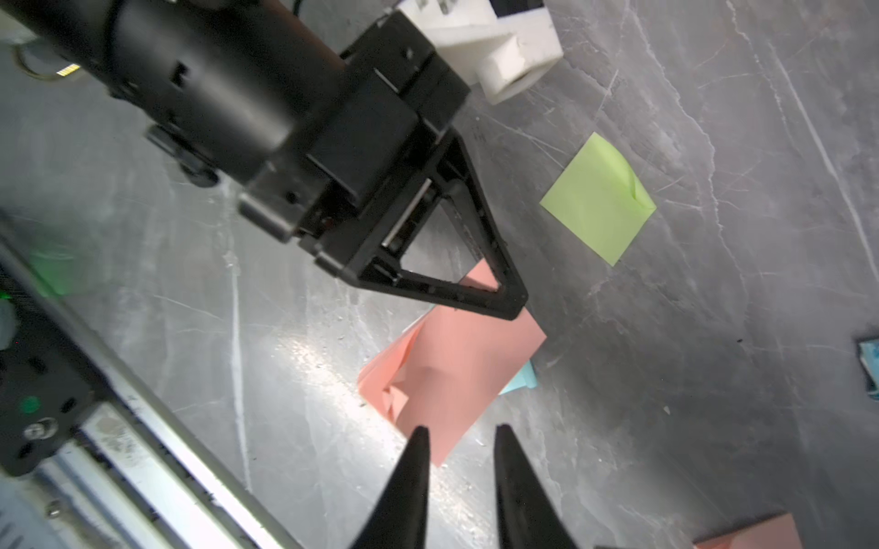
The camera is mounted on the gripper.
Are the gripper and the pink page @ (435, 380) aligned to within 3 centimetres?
yes
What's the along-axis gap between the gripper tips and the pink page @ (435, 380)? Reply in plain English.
Along the gripper's pointing direction, the pink page @ (435, 380) lies ahead of the fingertips by 0.036 metres.
